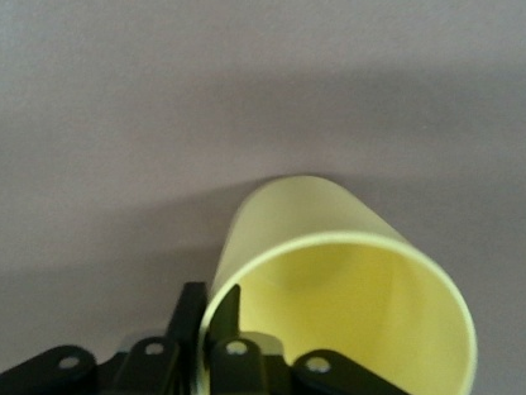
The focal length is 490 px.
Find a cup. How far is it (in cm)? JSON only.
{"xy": [326, 275], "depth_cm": 21.5}
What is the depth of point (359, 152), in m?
0.205
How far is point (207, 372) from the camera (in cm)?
12.7
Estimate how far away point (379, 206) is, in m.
0.211
